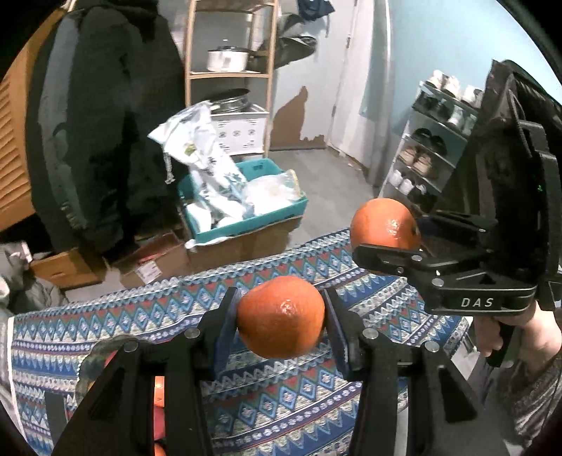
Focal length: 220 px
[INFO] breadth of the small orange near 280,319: 4.3 cm
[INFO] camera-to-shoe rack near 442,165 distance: 89.3 cm
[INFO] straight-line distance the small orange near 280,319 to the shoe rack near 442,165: 127.9 cm
